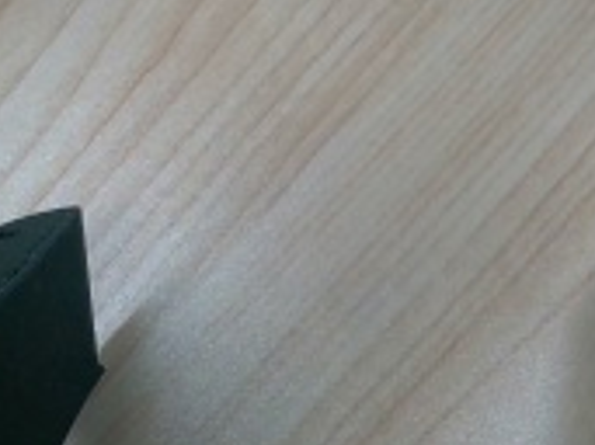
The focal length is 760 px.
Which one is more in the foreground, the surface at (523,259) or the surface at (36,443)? The surface at (36,443)
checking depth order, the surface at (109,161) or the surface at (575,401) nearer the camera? The surface at (575,401)
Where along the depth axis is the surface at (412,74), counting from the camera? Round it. 5 inches
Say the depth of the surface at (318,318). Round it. 4 inches
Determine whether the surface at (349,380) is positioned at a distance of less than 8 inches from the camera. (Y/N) Y
